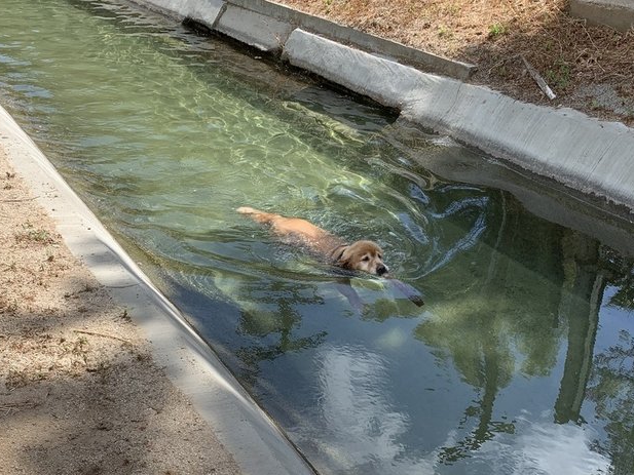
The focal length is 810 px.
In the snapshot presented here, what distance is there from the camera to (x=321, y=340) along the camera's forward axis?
7.30 metres

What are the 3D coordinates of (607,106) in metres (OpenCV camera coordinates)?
(4.19, -1.89, 11.56)

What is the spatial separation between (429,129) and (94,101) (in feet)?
18.5

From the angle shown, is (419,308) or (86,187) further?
(86,187)

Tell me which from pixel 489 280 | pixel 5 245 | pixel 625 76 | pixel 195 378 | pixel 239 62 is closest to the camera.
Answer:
pixel 195 378

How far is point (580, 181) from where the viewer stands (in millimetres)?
10764

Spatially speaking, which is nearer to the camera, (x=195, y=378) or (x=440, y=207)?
(x=195, y=378)

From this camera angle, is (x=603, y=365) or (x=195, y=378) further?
(x=603, y=365)

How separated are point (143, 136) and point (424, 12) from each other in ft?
21.4

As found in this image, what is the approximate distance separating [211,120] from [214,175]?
106 inches

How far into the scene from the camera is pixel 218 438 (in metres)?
4.74

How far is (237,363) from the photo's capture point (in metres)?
6.80

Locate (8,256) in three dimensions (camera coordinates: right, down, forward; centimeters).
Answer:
(-253, 16, 669)

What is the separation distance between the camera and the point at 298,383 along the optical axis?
663cm

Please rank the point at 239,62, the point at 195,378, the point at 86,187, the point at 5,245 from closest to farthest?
the point at 195,378, the point at 5,245, the point at 86,187, the point at 239,62

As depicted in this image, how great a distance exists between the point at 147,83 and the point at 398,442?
10807 millimetres

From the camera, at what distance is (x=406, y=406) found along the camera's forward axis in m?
6.38

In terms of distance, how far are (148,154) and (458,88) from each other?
204 inches

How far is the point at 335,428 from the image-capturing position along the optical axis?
6049 millimetres

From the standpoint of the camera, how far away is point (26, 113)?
12755mm

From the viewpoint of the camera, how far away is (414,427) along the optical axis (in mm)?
6142

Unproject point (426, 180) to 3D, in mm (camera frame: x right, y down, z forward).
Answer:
(1520, -795, 11142)

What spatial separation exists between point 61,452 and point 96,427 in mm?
290
